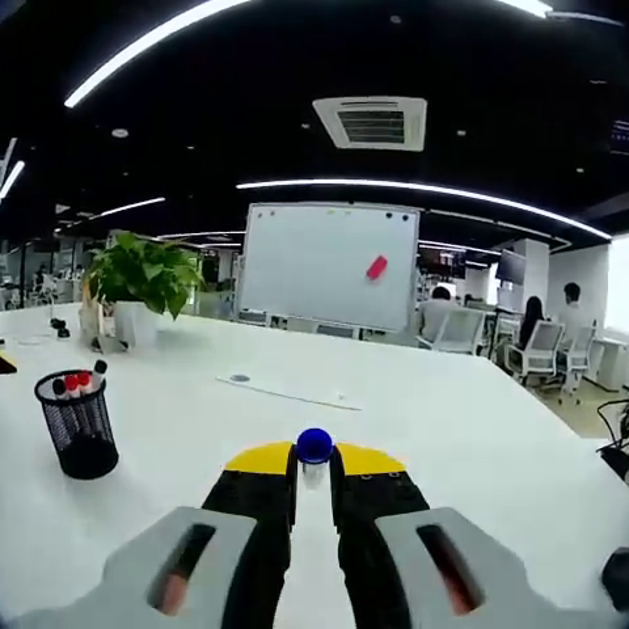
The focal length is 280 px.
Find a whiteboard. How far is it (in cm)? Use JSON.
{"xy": [311, 252], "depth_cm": 141.7}
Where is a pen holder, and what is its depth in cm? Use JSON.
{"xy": [77, 422], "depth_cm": 18.8}
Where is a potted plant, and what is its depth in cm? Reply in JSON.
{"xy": [147, 278], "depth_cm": 63.2}
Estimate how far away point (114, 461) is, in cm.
23.3
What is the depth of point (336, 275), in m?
1.387
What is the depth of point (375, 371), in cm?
70.6
